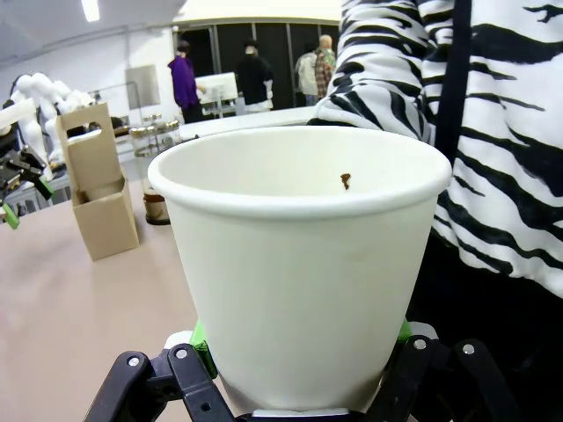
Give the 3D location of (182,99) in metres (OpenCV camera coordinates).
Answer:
(-1.271, -1.510, 3.779)

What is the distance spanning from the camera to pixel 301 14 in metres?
5.87

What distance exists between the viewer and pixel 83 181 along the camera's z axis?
0.46 meters

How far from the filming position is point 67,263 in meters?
0.43

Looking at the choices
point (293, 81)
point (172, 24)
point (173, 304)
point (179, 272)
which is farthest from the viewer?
point (293, 81)

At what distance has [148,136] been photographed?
445 mm

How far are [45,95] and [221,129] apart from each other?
1532 mm

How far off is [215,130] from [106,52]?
5062 millimetres

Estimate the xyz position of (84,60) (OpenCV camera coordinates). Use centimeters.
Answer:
(-366.3, -291.8, 460.5)

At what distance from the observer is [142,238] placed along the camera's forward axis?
485 millimetres

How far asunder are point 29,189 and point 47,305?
184.3 cm

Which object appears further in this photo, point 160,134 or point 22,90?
point 22,90

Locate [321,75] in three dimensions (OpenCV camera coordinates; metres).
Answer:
(0.565, -2.026, 4.221)

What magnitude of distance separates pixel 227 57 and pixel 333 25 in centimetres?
267.8

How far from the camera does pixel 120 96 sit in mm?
5193

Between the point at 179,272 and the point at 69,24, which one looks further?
the point at 69,24

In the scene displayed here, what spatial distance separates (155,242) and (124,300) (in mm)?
142

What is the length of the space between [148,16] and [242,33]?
207.3 cm

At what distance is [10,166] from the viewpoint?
36.9 cm

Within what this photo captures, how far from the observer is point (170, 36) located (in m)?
5.28

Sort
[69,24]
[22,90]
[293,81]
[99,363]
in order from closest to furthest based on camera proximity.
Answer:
[99,363] < [22,90] < [69,24] < [293,81]

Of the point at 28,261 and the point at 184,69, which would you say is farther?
the point at 184,69

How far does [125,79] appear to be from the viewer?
5.14 m
